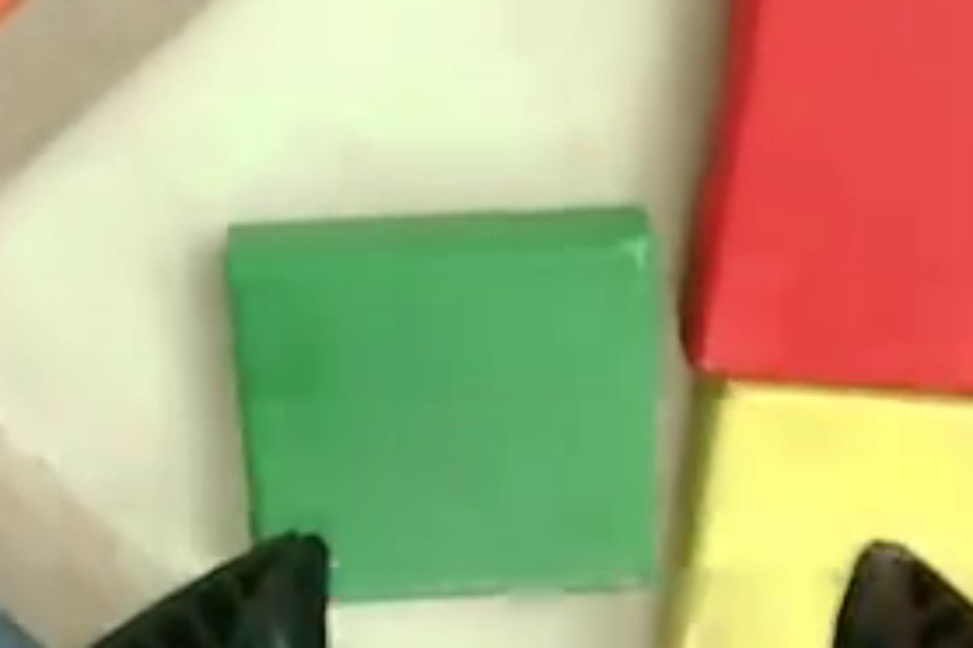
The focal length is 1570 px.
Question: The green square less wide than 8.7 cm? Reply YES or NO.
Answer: YES

